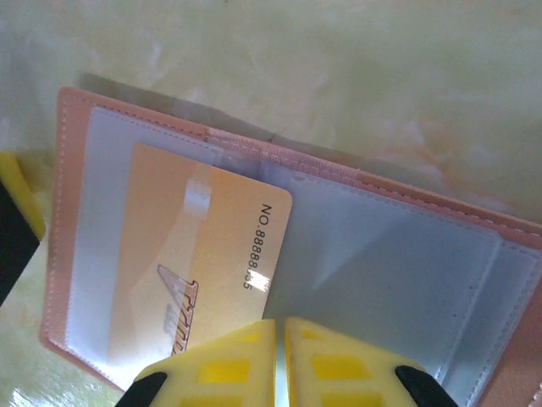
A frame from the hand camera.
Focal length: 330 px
Compare the depth of the card holder near <398, 254> and the spot at pixel <72, 264>; which is closer to the camera?
[a] the card holder near <398, 254> [b] the spot at pixel <72, 264>
Answer:
a
Compare the depth of the spot at pixel <45, 96> and the spot at pixel <200, 203>; which is closer to the camera?
[a] the spot at pixel <200, 203> [b] the spot at pixel <45, 96>
Answer:
a
Looking at this photo, what's the depth of the spot at pixel <171, 95>?
[a] 10 cm [b] 20 cm
Answer:
a
